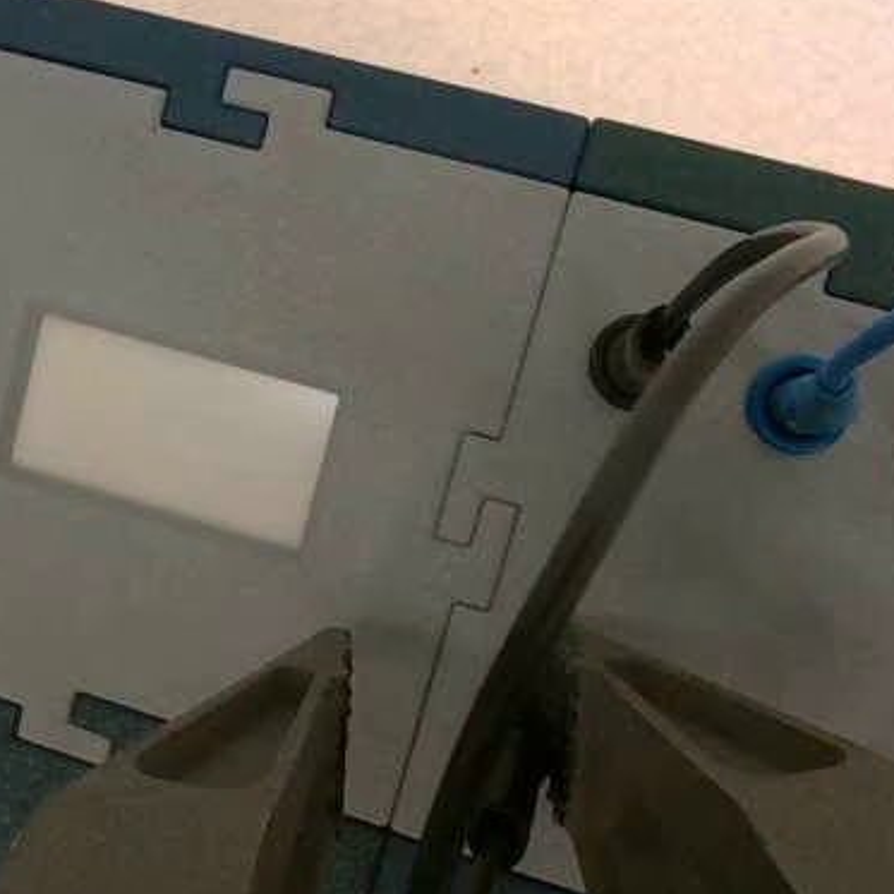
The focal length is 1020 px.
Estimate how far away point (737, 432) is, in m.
0.14
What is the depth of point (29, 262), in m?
0.15
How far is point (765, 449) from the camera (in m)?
0.14
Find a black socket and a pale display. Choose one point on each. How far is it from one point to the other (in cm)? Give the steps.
Black socket: pixel (624, 360), depth ≈ 14.0 cm
Pale display: pixel (168, 435), depth ≈ 15.3 cm
Gap in the image plane ≈ 6.6 cm
Depth gap = 15.3 − 14.0 = 1.3 cm
Straight-line distance = √(gap in the image plane² + depth gap²) = √(6.6² + 1.3²) = 6.7 cm
